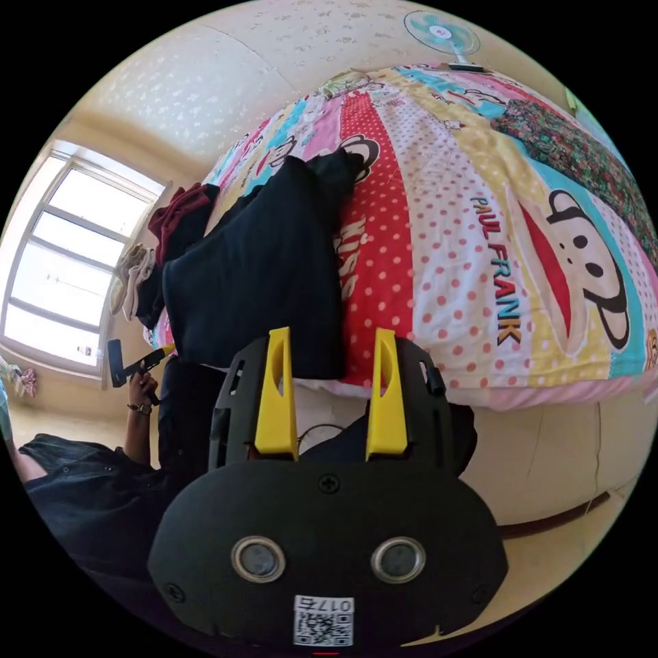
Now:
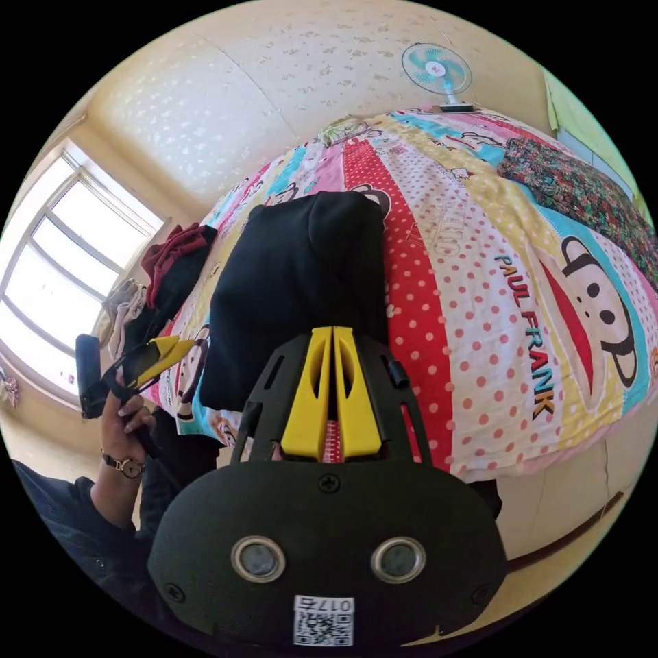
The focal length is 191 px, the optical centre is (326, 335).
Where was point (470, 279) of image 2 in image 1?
[442, 216]
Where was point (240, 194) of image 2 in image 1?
[241, 150]
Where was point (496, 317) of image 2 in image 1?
[463, 248]
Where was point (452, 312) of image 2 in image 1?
[420, 241]
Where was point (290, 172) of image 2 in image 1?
[290, 126]
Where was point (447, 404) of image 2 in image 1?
[408, 318]
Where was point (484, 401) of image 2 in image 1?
[444, 318]
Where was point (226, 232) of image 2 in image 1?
[228, 188]
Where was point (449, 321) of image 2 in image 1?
[416, 249]
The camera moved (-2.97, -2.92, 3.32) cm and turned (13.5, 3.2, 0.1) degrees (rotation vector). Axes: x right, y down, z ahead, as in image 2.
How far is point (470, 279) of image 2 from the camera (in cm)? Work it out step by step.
Match in image 1: (442, 216)
Lens distortion: too large to triangulate
Depth ≈ 14.8 cm
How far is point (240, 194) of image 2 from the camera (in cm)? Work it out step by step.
Match in image 1: (241, 150)
Lens distortion: too large to triangulate
Depth ≈ 88.8 cm
